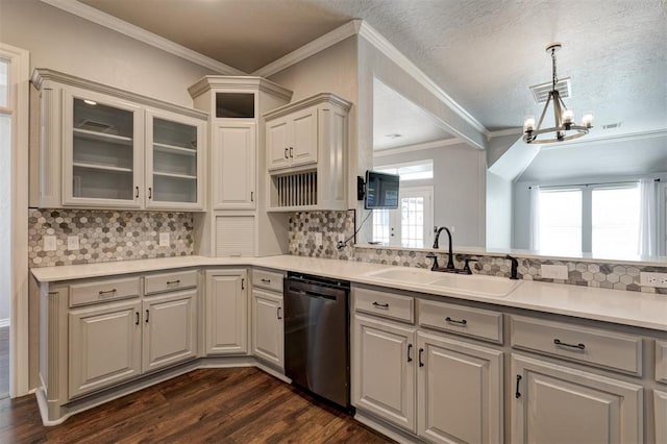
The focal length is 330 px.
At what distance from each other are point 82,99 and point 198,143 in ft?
2.89

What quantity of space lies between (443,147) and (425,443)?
5732 millimetres

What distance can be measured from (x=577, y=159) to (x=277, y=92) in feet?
21.5

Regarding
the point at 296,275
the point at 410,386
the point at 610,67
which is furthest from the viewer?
the point at 610,67

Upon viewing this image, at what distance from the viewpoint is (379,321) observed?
6.27 ft

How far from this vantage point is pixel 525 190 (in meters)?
7.50

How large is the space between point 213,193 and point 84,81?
1216 mm

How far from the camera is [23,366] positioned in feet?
7.57

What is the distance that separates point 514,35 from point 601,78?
175cm

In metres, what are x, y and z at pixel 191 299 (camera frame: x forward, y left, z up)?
(2.64, 1.15, -0.63)

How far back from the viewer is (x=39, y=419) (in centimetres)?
202

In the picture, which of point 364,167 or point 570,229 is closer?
point 364,167

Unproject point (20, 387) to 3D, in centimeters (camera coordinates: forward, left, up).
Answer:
(229, 219, -116)

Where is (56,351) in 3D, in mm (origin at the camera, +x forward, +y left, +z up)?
(1995, 1691, -793)

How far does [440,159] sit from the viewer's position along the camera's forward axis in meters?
6.59

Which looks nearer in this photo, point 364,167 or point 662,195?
point 364,167

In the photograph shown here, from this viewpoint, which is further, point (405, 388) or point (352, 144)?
point (352, 144)

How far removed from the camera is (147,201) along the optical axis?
8.90 feet

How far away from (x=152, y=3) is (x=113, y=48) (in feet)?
1.83

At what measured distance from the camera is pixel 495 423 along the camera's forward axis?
1501 millimetres

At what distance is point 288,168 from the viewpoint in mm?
2932

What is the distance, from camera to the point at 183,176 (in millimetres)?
2977

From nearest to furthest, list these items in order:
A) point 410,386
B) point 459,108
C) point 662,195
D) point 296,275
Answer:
point 410,386 → point 296,275 → point 459,108 → point 662,195
